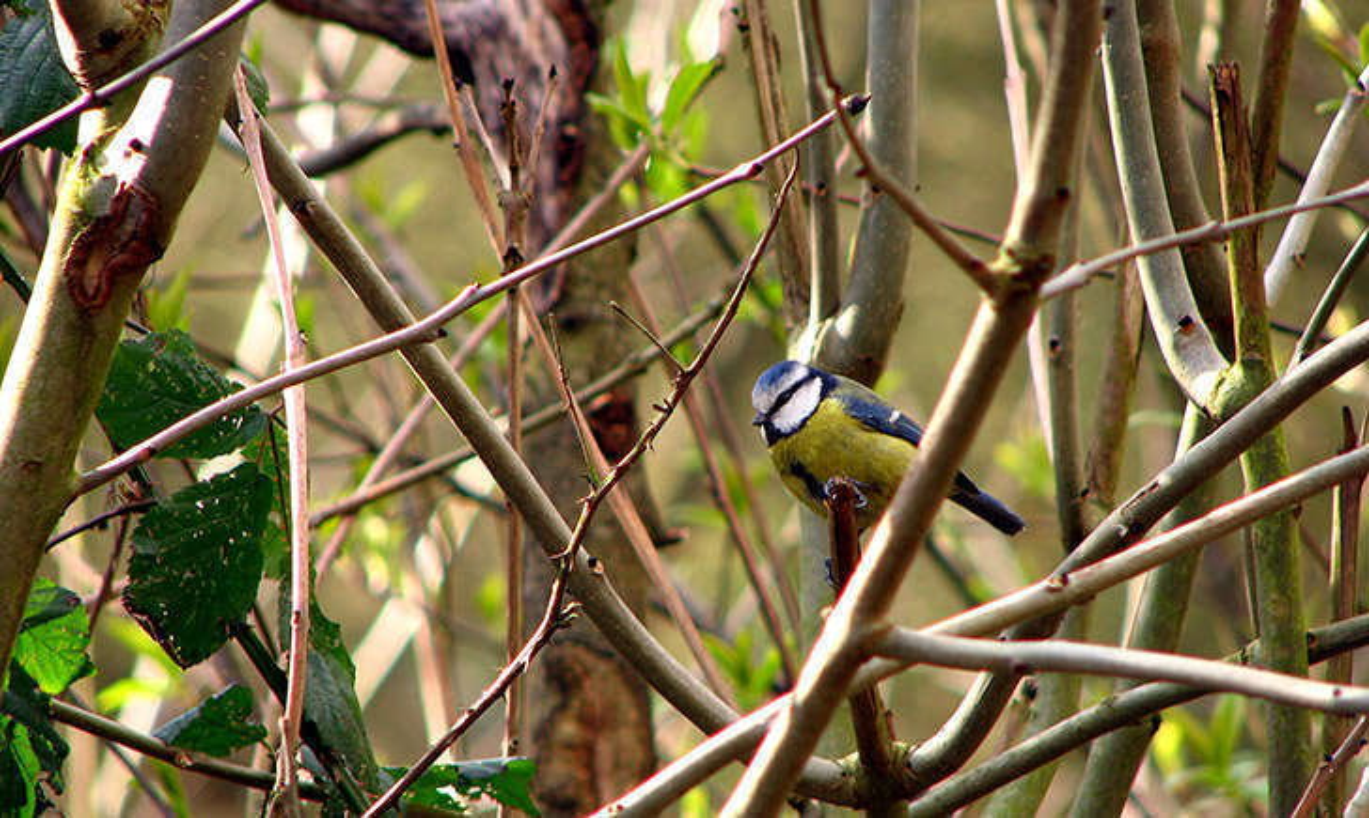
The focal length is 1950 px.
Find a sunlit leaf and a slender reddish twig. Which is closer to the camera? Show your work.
Sunlit leaf: at (53, 638), depth: about 73.4 cm
Slender reddish twig: at (435, 322), depth: about 65.1 cm
Compare the depths: 65.1 < 73.4
Closer to the camera: slender reddish twig
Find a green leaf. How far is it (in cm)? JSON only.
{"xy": [200, 563], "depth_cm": 72.7}
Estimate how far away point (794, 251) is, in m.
0.959
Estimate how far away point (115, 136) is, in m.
0.646
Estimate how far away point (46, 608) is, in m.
0.731
